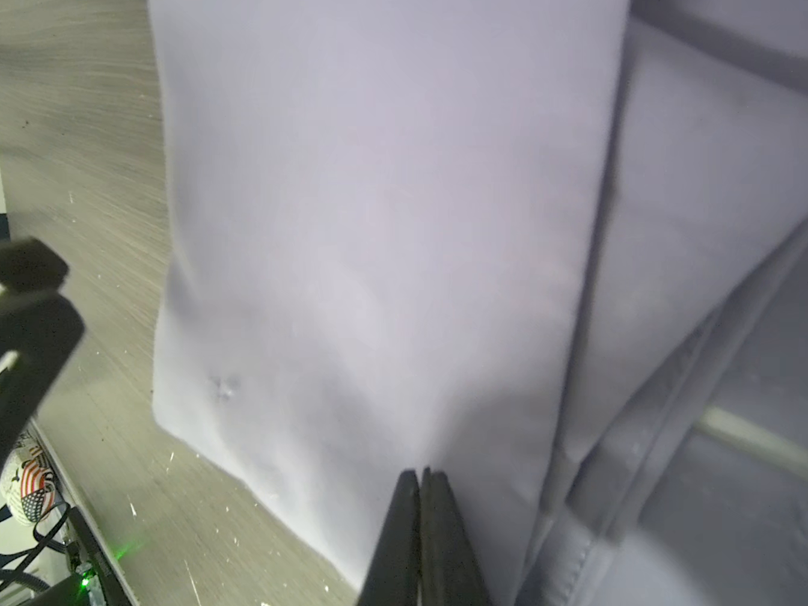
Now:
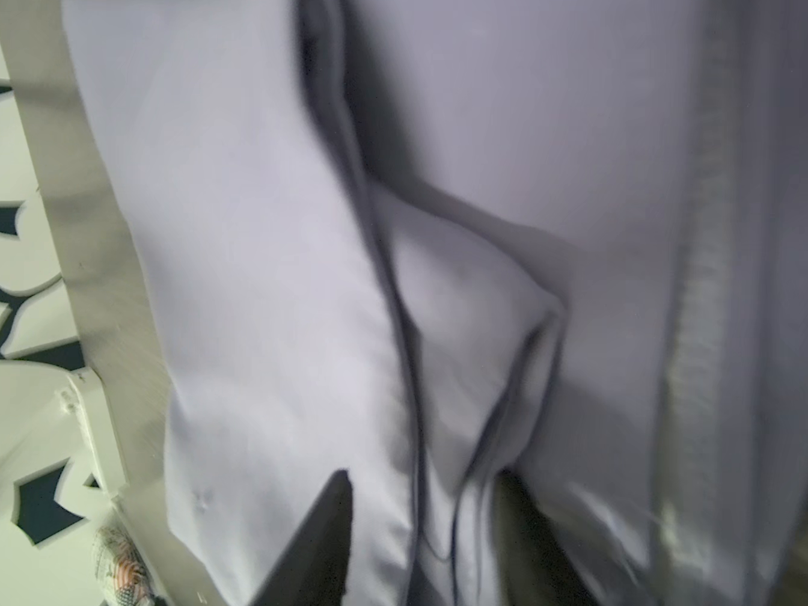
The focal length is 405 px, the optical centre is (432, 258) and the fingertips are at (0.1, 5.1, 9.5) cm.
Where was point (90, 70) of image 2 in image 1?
out of view
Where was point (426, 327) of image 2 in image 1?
[630, 182]
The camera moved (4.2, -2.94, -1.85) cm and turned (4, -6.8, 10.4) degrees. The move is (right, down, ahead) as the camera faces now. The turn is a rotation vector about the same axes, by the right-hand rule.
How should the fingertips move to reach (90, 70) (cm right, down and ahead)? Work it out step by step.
Match in image 1: out of view, so can't triangulate
Estimated depth ≈ 13.4 cm
Right of the camera ≈ -11.3 cm
Down from the camera ≈ -5.8 cm
From the fingertips = (right, down, depth) - fingertips = (-11.3, -5.8, 13.4) - (0.1, 5.1, 9.5) = (-11.4, -10.9, 3.9) cm
Between the fingers? no
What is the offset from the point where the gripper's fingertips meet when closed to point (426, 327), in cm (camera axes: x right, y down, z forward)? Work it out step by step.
Match in image 1: (630, 182)
Lens distortion: small
Without the rotation = (630, 182) rotated by (-4, 6.8, -10.4) degrees = (674, 166)
Parallax in x = 674 - 426 = 248 px
Pixels from centre = 674 - 432 = 242 px
Depth = (focal length * move right - pixels from centre * move ahead) / parallax = (405 * 4.2 - 242 * (-1.85)) / 248 = (1701 - (-447.7)) / 248 = 2148.7 / 248 = 8.7 cm
Right of the camera = (x - centre x) * depth / focal length = (426 - 432) * 8.7 / 405 = -0.1 cm
Down from the camera = (y - centre y) * depth / focal length = (327 - 258) * 8.7 / 405 = 1.5 cm
From the fingertips = (right, down, depth) - fingertips = (-0.1, 1.5, 8.7) - (0.1, 5.1, 9.5) = (-0.2, -3.6, -0.8) cm
Between the fingers? no
